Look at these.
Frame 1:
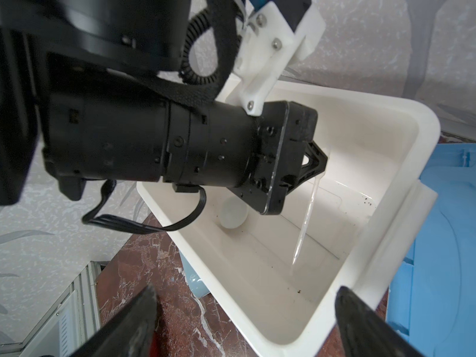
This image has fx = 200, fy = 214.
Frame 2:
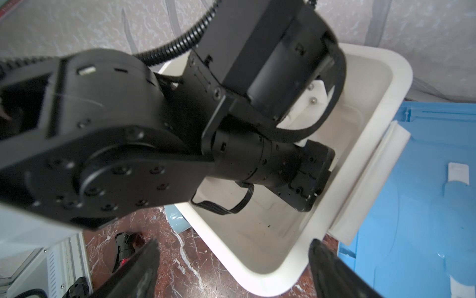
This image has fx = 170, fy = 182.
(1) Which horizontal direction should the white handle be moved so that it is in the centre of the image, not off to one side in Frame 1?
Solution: left
